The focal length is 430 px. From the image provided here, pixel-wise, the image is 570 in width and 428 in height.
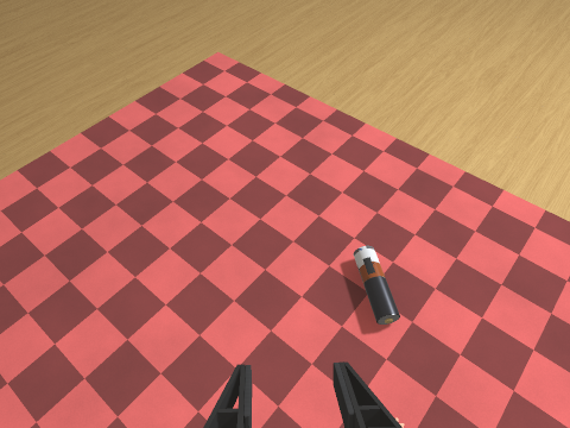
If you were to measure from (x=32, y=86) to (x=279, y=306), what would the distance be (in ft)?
5.04

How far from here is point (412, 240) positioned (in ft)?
1.02

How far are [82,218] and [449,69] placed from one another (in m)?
1.55

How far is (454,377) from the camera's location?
252mm

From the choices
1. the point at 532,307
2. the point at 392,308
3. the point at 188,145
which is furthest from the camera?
the point at 188,145

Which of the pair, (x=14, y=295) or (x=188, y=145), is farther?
(x=188, y=145)

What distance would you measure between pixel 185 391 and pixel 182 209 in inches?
5.26

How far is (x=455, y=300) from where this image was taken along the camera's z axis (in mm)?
284

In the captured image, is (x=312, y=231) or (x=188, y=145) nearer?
(x=312, y=231)

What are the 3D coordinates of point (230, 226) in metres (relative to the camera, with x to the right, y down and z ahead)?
(-0.040, 0.009, 0.311)

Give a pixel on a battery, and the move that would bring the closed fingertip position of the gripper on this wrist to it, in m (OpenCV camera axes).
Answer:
(375, 285), offset (0.053, -0.018, 0.103)

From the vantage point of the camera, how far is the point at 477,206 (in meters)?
0.34

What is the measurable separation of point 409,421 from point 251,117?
27.2cm

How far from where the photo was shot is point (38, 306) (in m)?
0.26

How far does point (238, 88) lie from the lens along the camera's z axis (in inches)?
16.50

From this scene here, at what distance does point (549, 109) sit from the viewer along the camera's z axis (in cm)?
144.8

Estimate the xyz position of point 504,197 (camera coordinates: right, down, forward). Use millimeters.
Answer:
(166, -12, 342)

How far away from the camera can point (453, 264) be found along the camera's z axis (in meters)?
0.30
